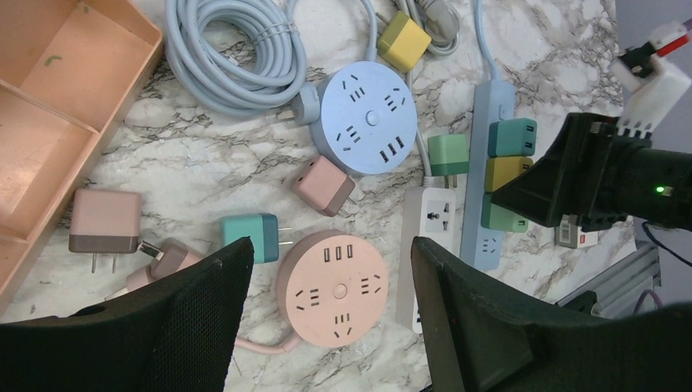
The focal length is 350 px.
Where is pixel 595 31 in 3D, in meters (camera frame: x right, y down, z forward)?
(0.393, -0.270, 0.559)

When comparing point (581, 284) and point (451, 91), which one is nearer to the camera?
point (451, 91)

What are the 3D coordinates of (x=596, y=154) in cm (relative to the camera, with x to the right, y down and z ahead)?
(20.4, -3.8, 28.9)

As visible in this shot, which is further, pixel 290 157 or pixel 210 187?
pixel 290 157

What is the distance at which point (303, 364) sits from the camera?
35.1 centimetres

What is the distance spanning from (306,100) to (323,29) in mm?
91

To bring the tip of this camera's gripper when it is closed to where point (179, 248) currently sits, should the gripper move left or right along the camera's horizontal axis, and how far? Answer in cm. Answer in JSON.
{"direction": "left", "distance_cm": 11.7}

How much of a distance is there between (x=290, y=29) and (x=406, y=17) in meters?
0.125

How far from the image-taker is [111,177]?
269 millimetres

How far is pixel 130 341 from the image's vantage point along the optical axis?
64 millimetres

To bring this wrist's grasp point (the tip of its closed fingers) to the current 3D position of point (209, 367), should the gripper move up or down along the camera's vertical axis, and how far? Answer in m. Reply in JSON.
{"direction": "down", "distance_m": 0.029}

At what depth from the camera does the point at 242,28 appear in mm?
294

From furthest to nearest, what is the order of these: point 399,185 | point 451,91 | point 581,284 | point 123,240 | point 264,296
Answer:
point 581,284
point 451,91
point 399,185
point 264,296
point 123,240

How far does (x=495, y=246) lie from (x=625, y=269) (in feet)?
1.268

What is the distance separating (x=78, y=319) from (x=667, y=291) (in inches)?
36.14

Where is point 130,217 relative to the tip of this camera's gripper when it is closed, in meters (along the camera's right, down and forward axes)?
(-0.151, -0.006, 0.105)

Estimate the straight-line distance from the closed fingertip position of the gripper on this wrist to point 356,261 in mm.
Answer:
196

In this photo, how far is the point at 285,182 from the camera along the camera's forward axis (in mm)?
333

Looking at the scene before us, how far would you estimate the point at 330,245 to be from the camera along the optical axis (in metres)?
0.327

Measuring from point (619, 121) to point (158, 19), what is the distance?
0.383 m

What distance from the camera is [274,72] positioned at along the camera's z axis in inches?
11.16

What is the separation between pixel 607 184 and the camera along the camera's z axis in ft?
0.952

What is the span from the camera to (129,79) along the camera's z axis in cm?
26.8

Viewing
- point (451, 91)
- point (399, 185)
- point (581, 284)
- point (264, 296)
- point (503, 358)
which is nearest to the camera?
point (503, 358)

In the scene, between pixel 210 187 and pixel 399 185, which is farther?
pixel 399 185

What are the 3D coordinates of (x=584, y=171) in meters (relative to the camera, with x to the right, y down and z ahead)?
(0.200, -0.024, 0.298)

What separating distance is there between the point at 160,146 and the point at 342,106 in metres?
0.158
